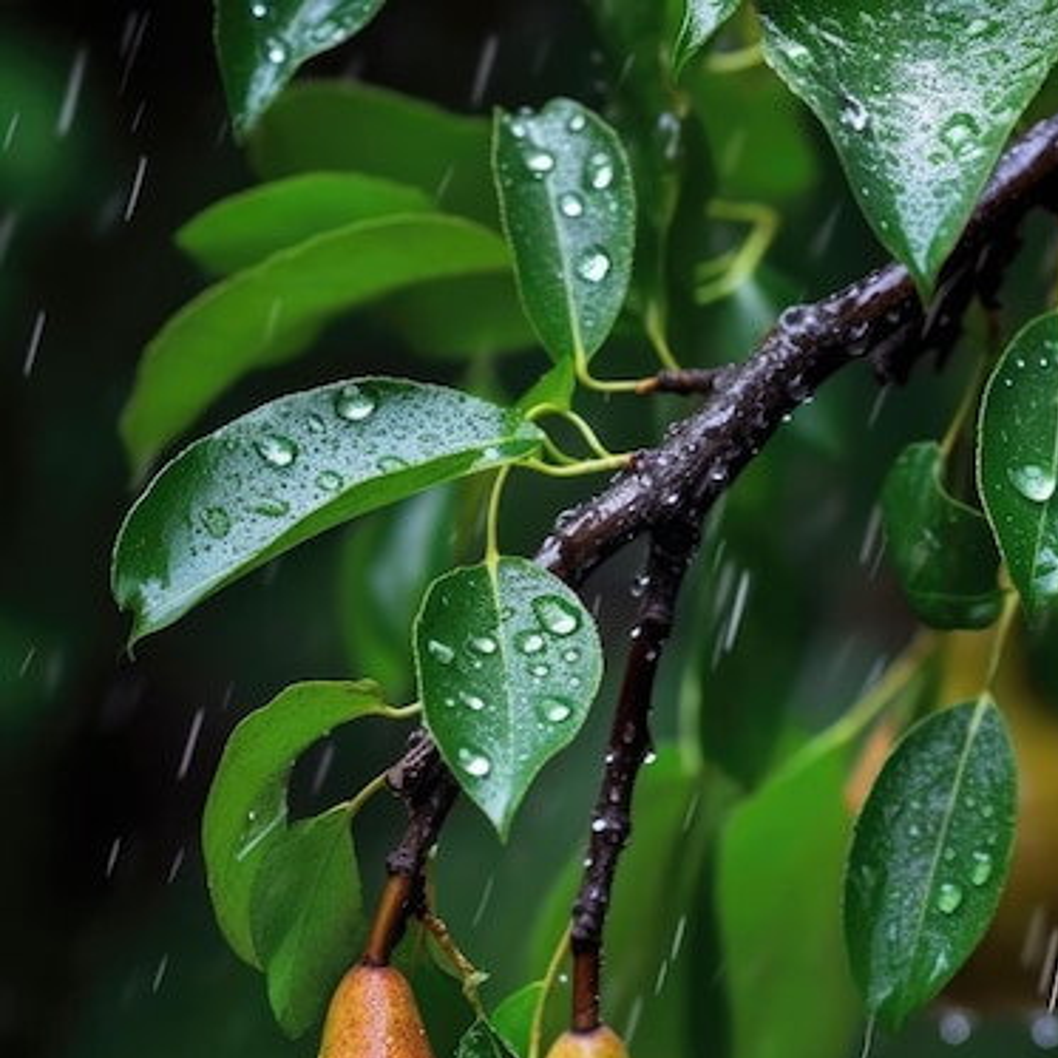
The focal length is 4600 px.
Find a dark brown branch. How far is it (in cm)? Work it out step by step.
Location: (628, 753)
Opposite edges: (571, 1019), (679, 520)
Size in the image = sqrt((679 - 571)^2 + (1019 - 520)^2) = 511 px
Actual size: about 9.4 cm
Distance = focal length * actual size / size in the image = 4600 * 9.4 / 511 = 84.6 cm
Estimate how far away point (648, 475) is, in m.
0.841
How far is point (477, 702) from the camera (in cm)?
79.9
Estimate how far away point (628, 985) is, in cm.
117.9
